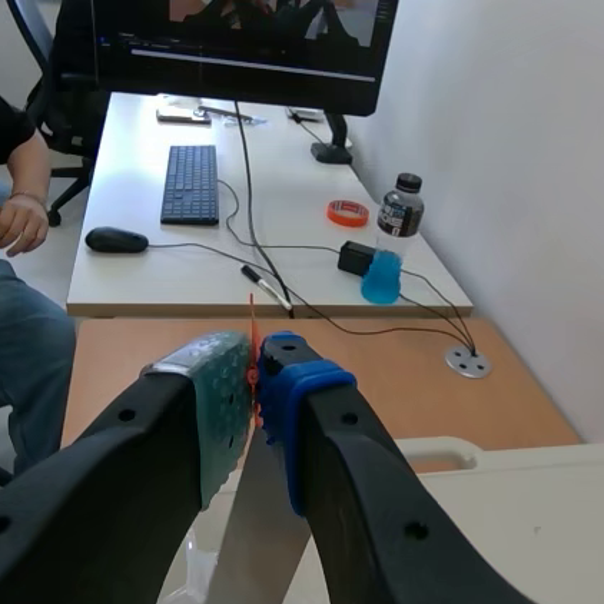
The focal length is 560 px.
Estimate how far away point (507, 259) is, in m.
0.96
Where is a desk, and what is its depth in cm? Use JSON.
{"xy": [159, 279], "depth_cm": 94.1}
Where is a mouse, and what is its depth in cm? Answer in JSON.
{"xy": [116, 238], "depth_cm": 97.8}
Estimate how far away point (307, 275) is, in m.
1.02
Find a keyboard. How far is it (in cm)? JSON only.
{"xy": [189, 181], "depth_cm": 123.3}
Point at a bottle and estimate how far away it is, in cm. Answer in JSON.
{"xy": [400, 208], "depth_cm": 87.3}
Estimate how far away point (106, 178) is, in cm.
121.5
